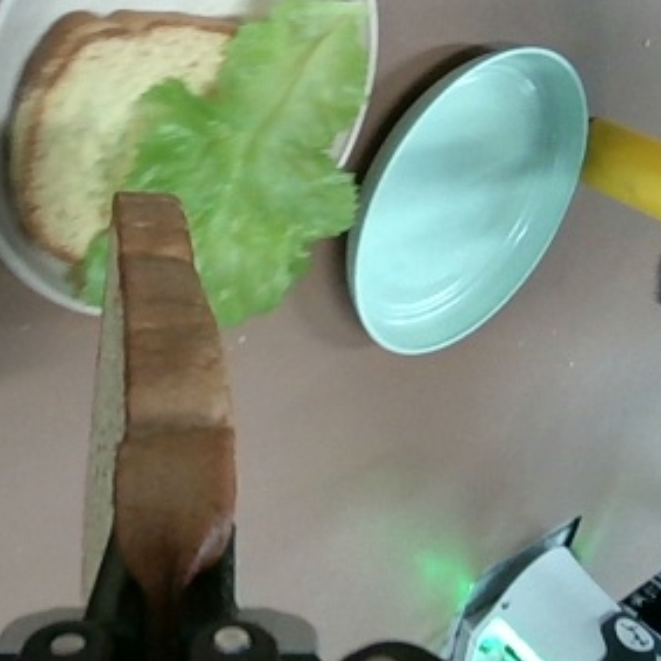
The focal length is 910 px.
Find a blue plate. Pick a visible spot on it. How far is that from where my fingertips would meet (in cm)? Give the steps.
Where the fingertips would meet: pixel (171, 571), depth ≈ 16.4 cm
Blue plate: pixel (470, 183), depth ≈ 56.0 cm
Ahead = object depth - fingertip depth = 56.0 - 16.4 = 39.6 cm
Right of the fingertips ≈ 16.0 cm
Down from the fingertips ≈ -9.1 cm
Straight-line distance = sqrt(ahead^2 + right^2 + down^2) = sqrt(39.6^2 + 16.0^2 + (-9.1)^2) = 43.7 cm
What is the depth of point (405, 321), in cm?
56.9
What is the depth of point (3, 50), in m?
0.33
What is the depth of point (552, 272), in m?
0.69
